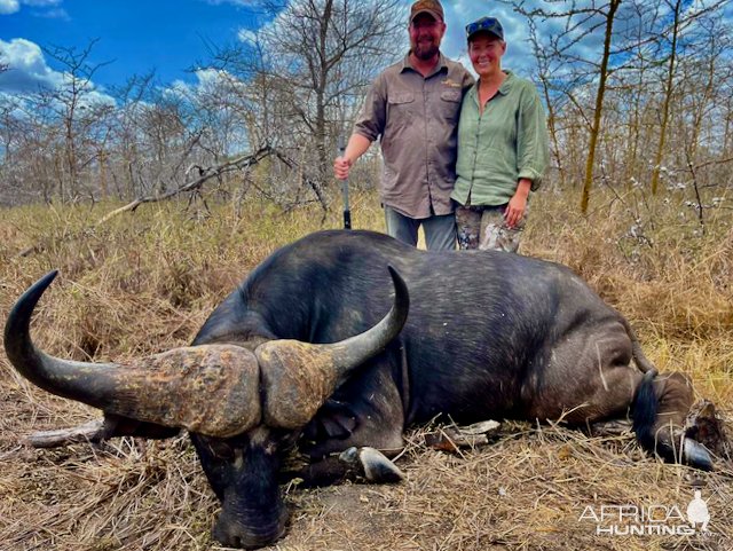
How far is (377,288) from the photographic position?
2840 millimetres

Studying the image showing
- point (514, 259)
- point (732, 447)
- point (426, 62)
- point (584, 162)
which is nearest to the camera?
point (732, 447)

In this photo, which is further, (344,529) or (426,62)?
(426,62)

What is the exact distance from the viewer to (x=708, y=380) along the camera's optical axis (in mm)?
3328

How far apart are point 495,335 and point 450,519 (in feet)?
3.22

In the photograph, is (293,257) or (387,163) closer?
(293,257)

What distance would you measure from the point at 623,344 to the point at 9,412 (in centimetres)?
339

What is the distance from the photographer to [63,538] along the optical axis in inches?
84.0

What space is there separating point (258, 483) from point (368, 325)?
0.98 m

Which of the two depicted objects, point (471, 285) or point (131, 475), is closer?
point (131, 475)

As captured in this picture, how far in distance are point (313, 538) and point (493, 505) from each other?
738 mm

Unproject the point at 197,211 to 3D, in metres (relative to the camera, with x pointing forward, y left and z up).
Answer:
(6.11, 1.87, 0.71)

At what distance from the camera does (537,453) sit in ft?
8.70

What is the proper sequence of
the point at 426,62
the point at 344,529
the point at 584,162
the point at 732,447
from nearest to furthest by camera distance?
the point at 344,529 < the point at 732,447 < the point at 426,62 < the point at 584,162

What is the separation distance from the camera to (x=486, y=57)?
13.0 ft

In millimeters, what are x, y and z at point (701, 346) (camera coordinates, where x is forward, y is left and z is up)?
(3857, -2335, -495)

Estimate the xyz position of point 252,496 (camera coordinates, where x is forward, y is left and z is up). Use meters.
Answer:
(1.97, 0.41, -0.79)

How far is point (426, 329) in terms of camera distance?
9.27 feet

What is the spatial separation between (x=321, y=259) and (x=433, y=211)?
5.80ft

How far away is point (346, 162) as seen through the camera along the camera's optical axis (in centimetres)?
411

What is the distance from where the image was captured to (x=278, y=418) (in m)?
1.96

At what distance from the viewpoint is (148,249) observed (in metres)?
4.88

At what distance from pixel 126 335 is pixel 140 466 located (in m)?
1.79
